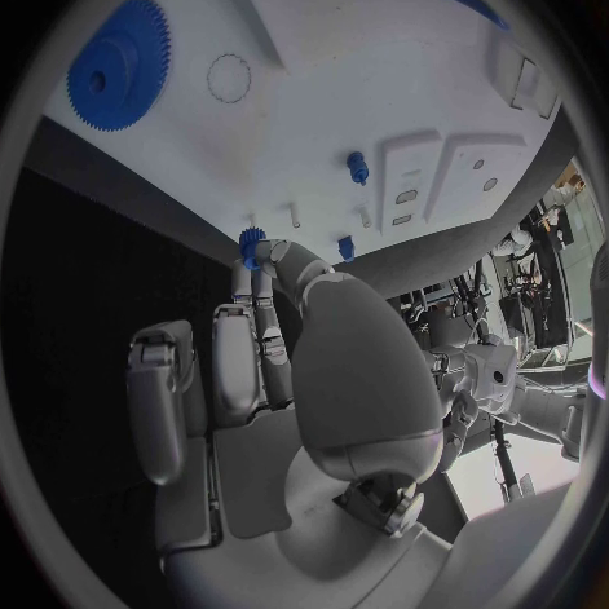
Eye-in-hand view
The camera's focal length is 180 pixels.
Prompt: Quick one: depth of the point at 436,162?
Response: Roughly 103 mm

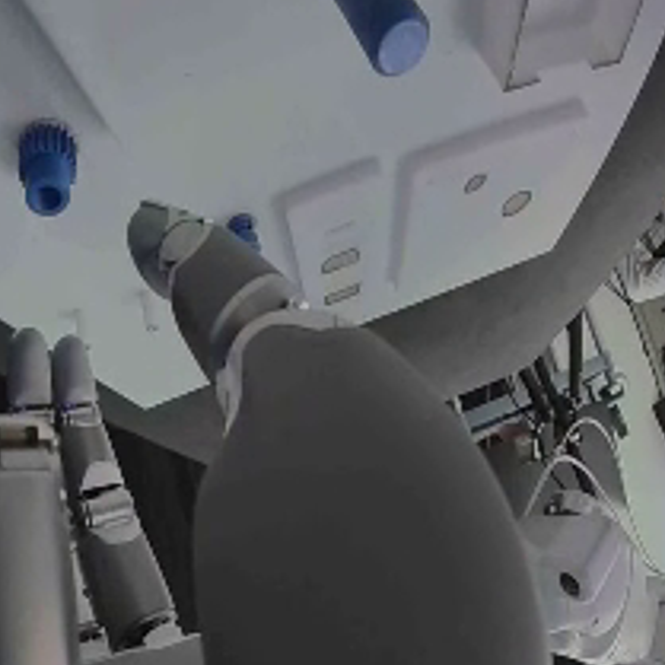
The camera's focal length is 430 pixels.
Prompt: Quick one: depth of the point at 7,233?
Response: Roughly 142 mm

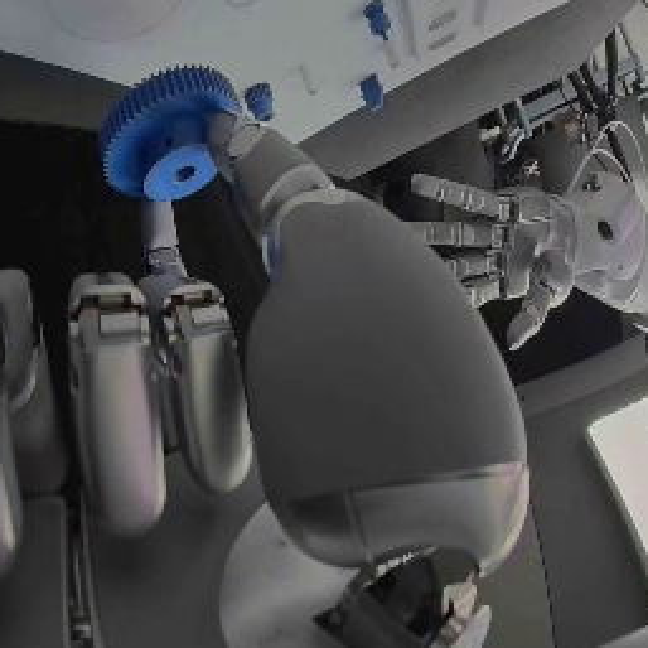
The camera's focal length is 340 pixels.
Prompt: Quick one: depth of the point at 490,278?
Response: Roughly 342 mm

